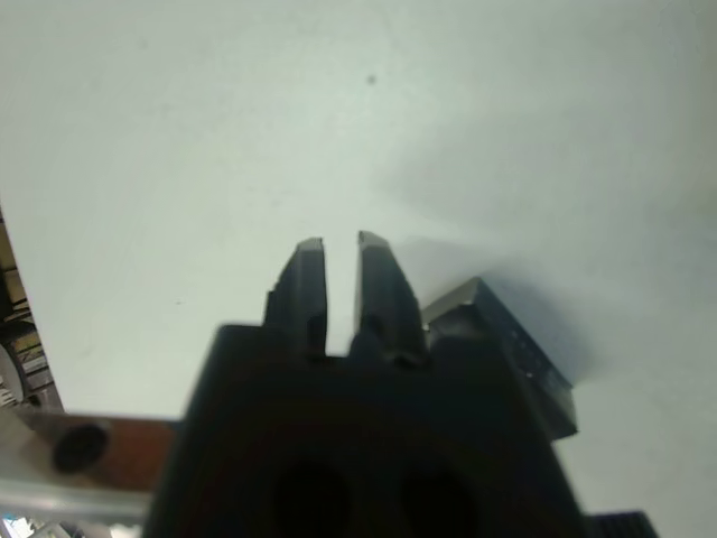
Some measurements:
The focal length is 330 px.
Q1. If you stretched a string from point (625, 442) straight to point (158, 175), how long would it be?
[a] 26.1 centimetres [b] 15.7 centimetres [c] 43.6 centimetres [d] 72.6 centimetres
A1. a

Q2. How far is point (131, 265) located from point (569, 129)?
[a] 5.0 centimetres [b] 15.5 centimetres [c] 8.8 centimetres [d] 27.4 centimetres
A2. d

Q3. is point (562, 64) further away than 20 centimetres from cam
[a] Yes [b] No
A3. b

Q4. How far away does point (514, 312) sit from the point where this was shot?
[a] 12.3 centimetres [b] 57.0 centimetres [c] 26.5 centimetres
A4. a

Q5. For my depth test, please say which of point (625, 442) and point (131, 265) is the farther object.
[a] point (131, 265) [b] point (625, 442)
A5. a

